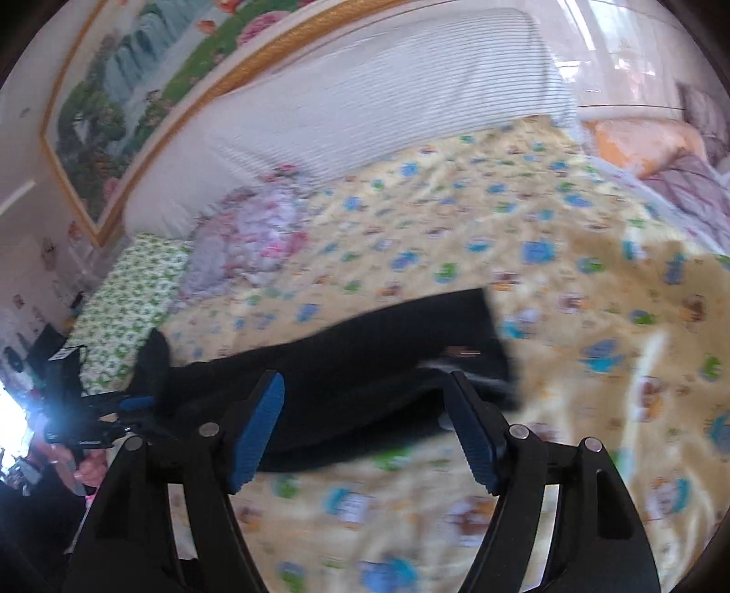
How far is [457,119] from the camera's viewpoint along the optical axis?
468 millimetres

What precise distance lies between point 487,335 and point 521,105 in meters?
0.542

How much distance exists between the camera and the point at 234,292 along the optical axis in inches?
20.81

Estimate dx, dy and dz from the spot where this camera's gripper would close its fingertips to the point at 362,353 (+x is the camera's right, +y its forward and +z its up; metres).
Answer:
(-0.001, 0.073, -0.002)

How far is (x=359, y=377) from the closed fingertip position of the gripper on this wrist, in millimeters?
65

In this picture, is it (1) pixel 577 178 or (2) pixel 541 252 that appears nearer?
(2) pixel 541 252

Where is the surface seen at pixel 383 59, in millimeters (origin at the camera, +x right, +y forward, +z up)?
(46, 433, 514)

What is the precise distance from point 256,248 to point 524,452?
559 mm

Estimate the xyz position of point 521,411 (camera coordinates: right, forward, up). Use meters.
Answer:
(0.093, 0.137, -0.066)

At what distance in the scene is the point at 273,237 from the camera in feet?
1.752

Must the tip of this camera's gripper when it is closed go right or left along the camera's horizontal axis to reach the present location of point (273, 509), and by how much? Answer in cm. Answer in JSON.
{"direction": "left", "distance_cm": 6.6}

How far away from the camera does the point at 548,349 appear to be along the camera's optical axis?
159 mm

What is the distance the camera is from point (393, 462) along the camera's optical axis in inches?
6.00

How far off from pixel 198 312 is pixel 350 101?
0.571 metres

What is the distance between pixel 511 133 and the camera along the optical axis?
0.398m

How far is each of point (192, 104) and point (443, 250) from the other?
3.170ft

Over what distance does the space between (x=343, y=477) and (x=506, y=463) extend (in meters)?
0.130

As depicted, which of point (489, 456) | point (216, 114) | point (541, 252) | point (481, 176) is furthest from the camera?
point (216, 114)

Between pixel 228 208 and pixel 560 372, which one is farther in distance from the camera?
pixel 228 208

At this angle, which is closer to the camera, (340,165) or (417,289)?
(417,289)

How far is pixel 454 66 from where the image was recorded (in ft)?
1.343

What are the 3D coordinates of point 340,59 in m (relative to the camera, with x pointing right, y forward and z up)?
(-0.050, 0.451, 0.533)

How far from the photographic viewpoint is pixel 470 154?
0.452 metres

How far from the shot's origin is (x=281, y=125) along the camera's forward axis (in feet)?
1.770

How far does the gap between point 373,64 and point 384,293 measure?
0.519m

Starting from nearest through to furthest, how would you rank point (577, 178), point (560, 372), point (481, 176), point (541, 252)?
1. point (560, 372)
2. point (541, 252)
3. point (577, 178)
4. point (481, 176)

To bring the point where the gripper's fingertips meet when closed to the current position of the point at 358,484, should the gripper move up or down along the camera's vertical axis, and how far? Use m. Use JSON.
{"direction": "down", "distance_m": 0.080}
